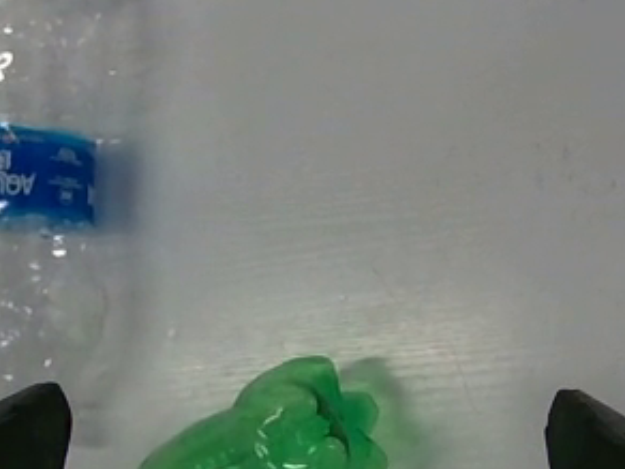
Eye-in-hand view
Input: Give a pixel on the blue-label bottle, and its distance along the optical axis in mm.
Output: 41,200, 372 mm
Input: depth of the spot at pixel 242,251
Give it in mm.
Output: approx. 381 mm
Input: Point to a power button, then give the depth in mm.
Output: I can't answer that: there isn't a power button in the photo.
